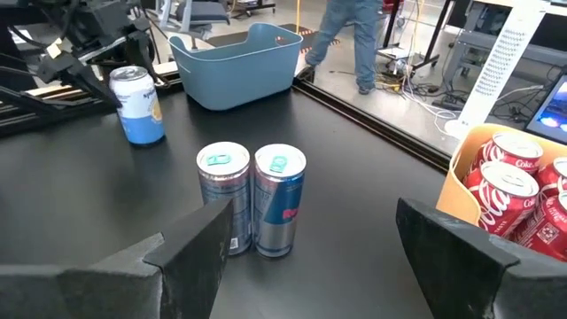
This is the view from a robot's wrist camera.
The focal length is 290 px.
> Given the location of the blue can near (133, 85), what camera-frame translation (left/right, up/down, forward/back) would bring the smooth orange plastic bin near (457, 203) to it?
430mm to the left / 165mm up / 137mm forward
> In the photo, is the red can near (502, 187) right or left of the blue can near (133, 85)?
right
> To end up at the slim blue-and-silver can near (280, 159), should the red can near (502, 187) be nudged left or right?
left
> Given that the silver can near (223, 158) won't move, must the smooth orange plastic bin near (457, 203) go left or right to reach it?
left
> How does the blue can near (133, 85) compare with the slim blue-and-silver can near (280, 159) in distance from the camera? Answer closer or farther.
farther
